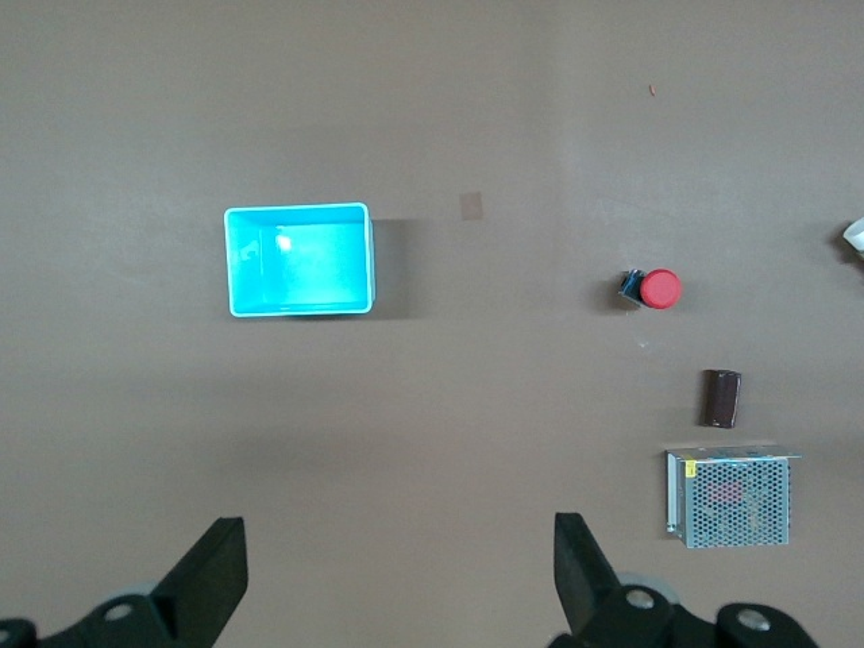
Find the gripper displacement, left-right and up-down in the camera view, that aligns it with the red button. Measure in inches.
8.9 inches right and 3.0 inches up.
